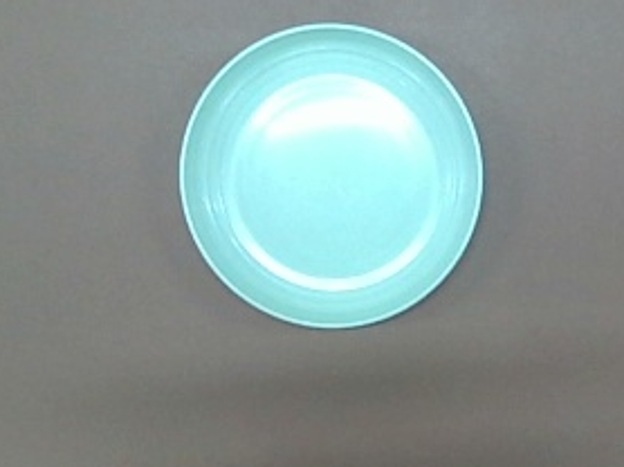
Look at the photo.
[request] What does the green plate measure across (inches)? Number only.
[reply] 7.8
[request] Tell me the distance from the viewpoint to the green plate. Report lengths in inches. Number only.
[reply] 23.1
